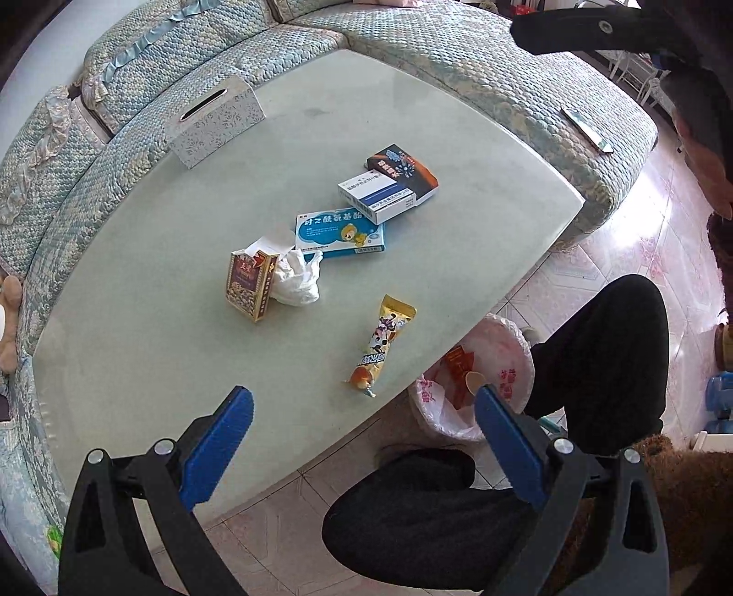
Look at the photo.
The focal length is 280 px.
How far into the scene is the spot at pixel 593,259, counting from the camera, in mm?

774 millimeters

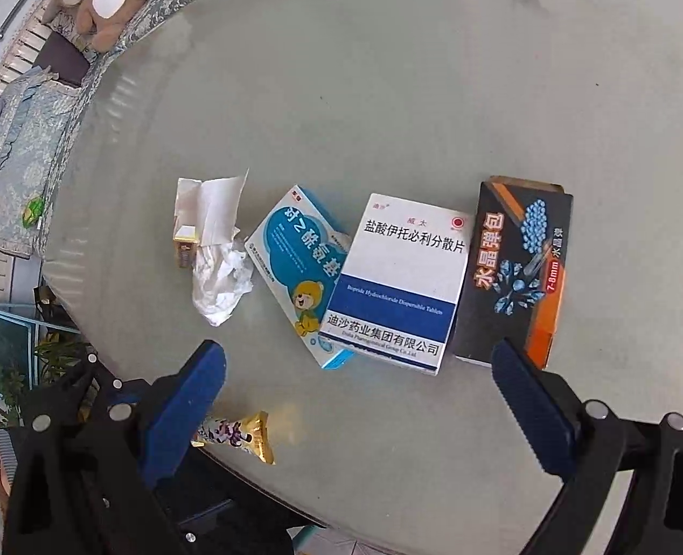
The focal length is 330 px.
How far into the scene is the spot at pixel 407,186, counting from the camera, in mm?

204 millimeters

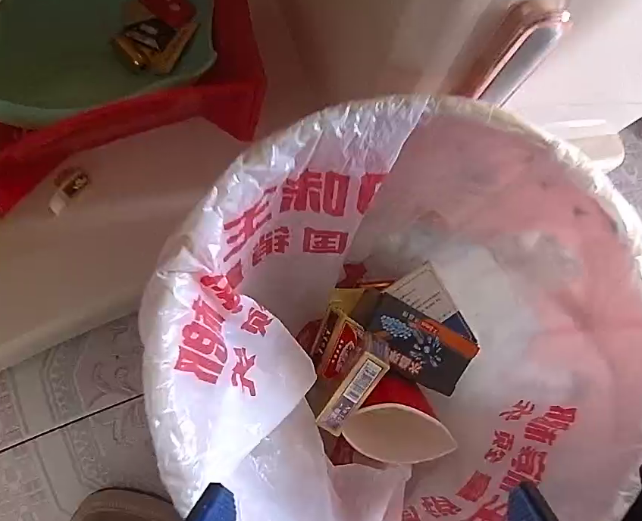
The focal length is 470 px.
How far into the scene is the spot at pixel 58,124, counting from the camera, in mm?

219 millimeters

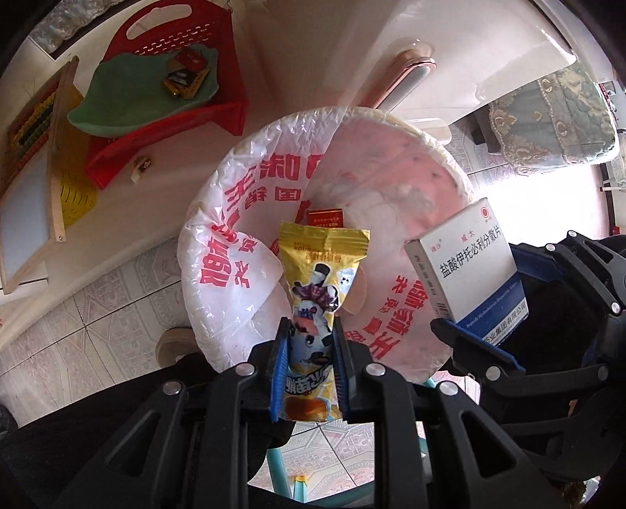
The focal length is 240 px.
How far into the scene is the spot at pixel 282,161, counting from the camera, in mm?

178 millimeters

